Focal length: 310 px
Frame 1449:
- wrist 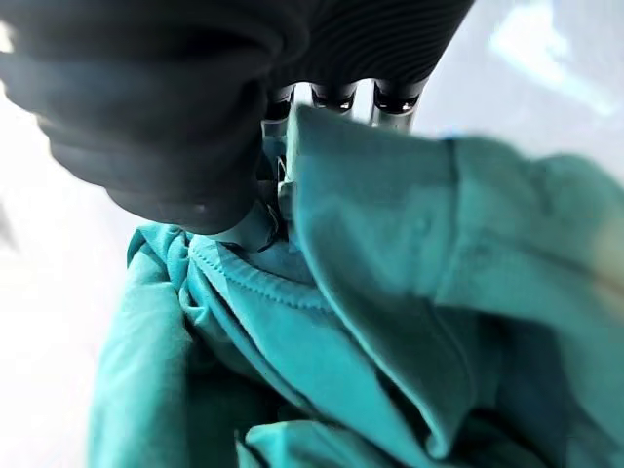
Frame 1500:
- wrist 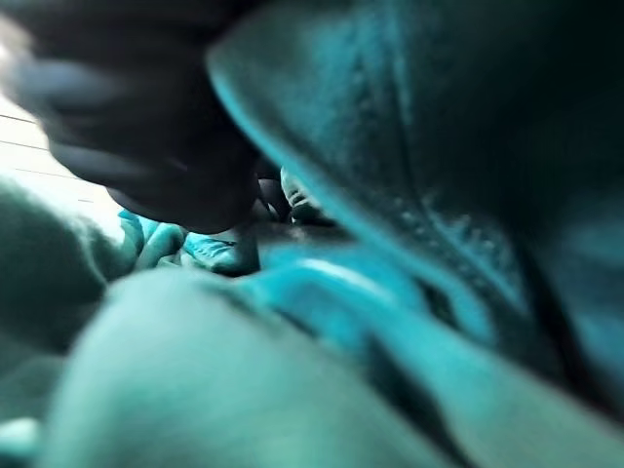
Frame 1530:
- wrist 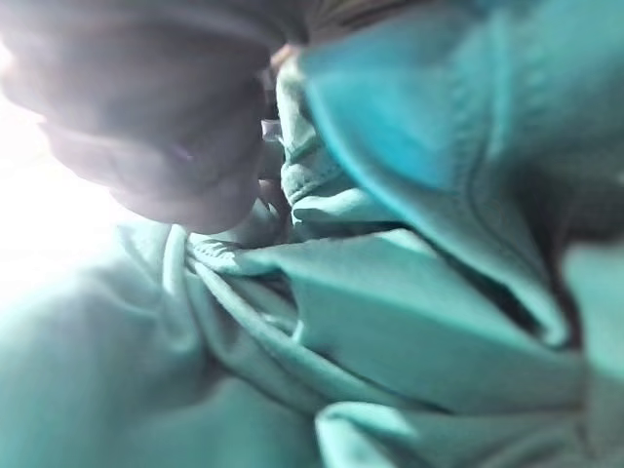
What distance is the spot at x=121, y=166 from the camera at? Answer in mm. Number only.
62
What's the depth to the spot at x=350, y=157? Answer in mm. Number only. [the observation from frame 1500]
48
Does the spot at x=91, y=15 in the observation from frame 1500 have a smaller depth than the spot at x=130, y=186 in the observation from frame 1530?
Yes
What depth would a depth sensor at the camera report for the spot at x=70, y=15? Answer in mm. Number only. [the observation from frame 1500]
40
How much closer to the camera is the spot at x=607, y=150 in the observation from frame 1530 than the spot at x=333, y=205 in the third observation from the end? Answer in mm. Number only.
36
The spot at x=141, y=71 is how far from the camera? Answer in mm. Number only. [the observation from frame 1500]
45
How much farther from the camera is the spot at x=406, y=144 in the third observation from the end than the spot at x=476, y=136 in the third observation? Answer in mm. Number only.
33
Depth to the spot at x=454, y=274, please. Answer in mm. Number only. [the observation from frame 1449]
80
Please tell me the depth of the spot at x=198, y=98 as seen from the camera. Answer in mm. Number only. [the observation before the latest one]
51
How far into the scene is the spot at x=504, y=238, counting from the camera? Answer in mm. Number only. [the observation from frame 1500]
46
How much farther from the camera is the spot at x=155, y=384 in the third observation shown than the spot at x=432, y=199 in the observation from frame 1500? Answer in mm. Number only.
30
